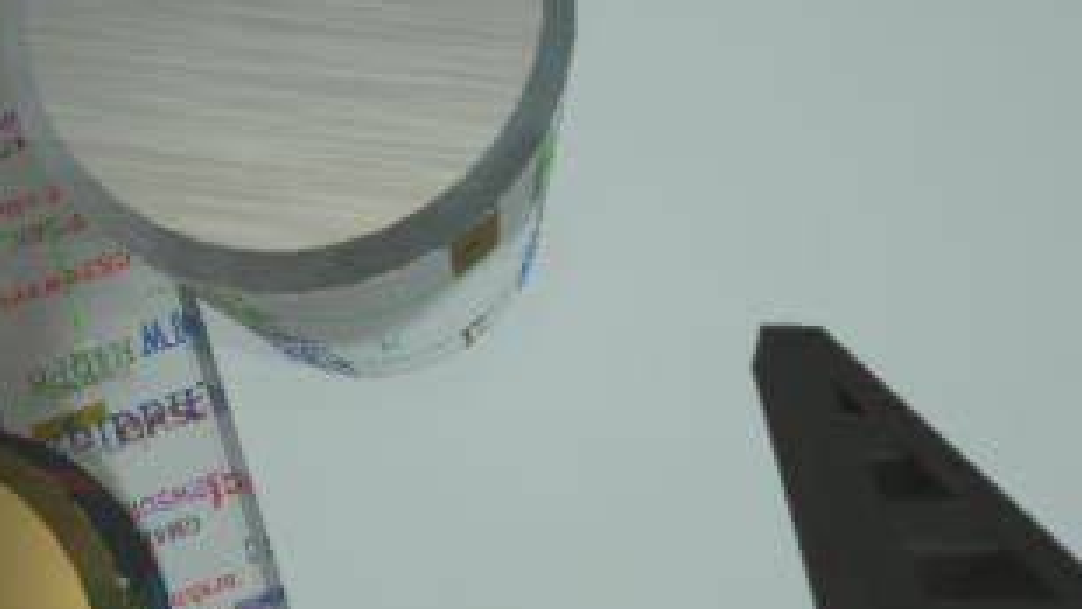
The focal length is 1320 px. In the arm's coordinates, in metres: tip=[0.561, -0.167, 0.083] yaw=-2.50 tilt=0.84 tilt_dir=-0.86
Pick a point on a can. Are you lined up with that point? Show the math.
Can: pixel (302, 50)
Spot straight below the gripper: (402, 433)
Error right in the image ≈ -0.004 m
Error up in the image ≈ 0.037 m
Image right, in the arm's axes = (cos(yaw), sin(yaw)) = (cos(-2.50), sin(-2.50)) = (-0.801, -0.598)
Image up, in the arm's axes = (-sin(yaw), cos(yaw)) = (0.598, -0.801)
Move = error right × image right + error up × image up = -0.004 × (-0.801, -0.598) + 0.037 × (0.598, -0.801) = (0.025, -0.027) m
New position = tip + move = (0.561, -0.167) + (0.025, -0.027) = (0.586, -0.194) m
Length of the move = √(0.025² + (-0.027)²) = 0.037 m
Lined up (within 0.02 m)? 0.037 ≥ 0.02, so no
